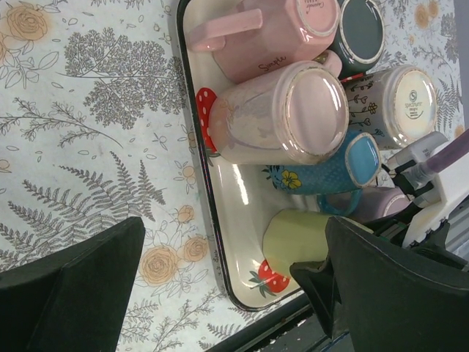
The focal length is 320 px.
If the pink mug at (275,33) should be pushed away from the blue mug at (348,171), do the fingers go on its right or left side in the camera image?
right
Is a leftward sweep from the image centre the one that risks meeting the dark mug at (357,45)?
no
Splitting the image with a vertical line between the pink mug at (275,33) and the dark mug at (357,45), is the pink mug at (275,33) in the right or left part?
left
